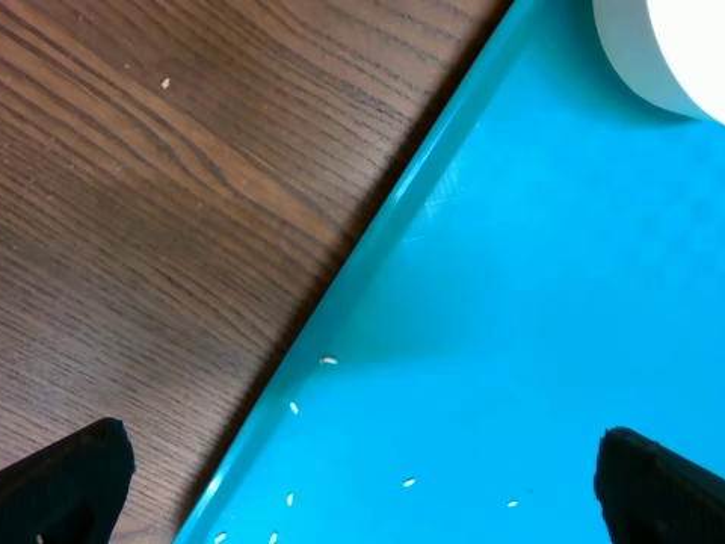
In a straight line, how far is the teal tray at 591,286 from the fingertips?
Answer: about 159 mm
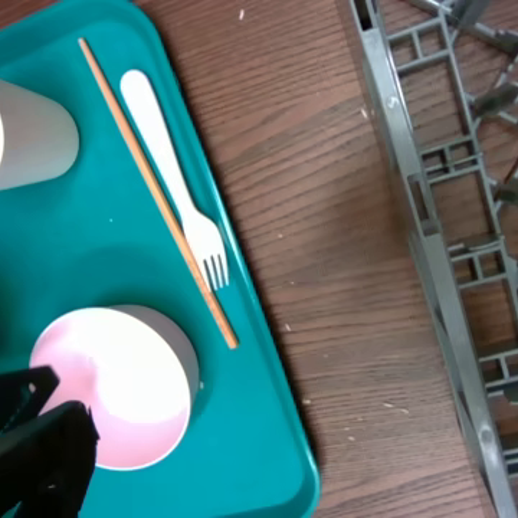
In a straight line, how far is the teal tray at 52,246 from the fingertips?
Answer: about 329 mm
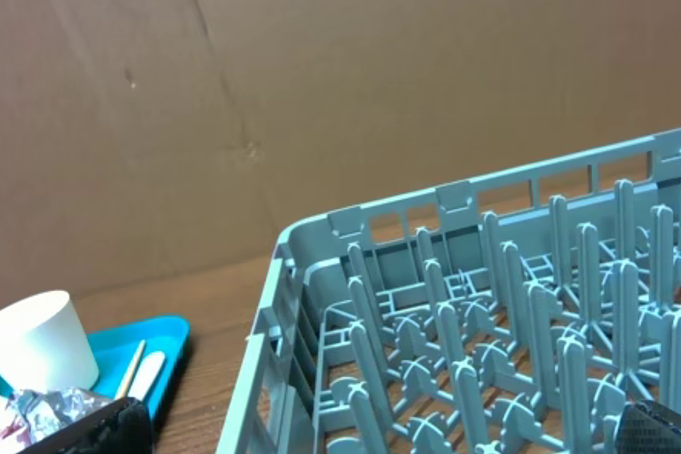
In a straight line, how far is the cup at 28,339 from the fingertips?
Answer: about 407 mm
